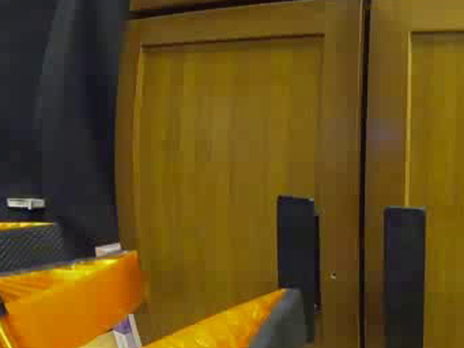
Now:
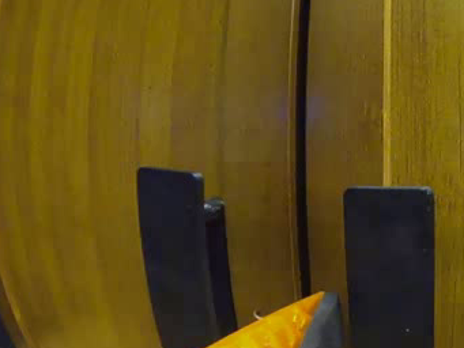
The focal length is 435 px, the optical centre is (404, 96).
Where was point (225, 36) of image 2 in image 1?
[318, 122]
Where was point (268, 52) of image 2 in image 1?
[344, 134]
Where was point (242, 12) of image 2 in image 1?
[328, 110]
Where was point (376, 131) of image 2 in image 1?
[402, 179]
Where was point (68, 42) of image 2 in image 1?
[208, 115]
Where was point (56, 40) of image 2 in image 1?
[198, 112]
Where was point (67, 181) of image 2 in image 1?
[210, 201]
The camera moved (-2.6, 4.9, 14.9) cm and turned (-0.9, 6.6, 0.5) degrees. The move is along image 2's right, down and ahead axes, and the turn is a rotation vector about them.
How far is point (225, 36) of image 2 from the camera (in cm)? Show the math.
In image 1: (318, 122)
Lens distortion: too large to triangulate
Estimated depth ≈ 18.2 cm
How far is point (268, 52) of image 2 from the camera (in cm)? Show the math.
In image 1: (344, 134)
Lens distortion: too large to triangulate
Estimated depth ≈ 17.8 cm
